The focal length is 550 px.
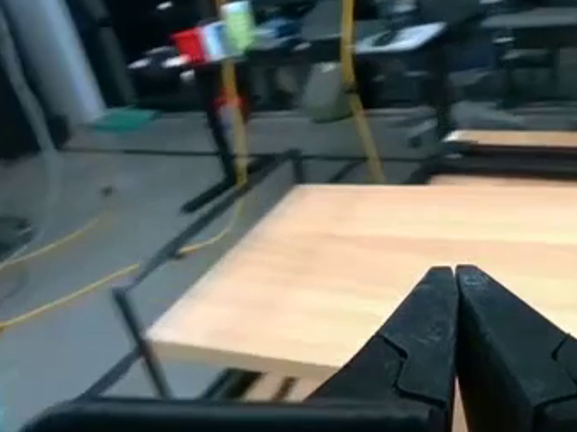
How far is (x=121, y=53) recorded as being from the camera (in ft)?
15.904

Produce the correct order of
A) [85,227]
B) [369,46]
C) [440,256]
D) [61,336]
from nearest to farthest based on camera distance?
1. [440,256]
2. [369,46]
3. [61,336]
4. [85,227]

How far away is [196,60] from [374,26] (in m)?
0.843

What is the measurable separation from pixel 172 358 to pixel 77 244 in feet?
9.890

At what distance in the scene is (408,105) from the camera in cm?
395.6

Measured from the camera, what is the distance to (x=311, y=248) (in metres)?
0.377

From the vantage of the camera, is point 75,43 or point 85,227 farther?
point 75,43

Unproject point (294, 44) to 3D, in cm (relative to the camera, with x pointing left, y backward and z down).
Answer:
(-3.1, -235.7, -73.2)

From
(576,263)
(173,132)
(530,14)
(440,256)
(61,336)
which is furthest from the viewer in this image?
(173,132)

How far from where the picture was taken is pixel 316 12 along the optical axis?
3.935 m

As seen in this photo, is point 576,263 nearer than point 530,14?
Yes

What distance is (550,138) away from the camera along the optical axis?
0.807 m

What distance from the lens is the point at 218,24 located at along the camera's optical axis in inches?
98.85

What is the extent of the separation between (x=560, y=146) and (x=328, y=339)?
0.640 m

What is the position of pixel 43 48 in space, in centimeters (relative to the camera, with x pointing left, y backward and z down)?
(192.0, -473.7, -134.5)

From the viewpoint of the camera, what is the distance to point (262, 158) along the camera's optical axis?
145.45 inches

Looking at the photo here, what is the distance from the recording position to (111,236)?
316.8 centimetres

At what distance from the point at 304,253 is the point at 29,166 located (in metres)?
4.716

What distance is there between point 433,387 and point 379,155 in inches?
131.22

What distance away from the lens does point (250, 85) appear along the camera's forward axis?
4.565 meters

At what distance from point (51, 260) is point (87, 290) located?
0.511 metres

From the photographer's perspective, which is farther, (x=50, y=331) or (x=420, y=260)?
(x=50, y=331)

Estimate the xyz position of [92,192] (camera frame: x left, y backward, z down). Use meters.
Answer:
(1.250, -3.855, -0.158)
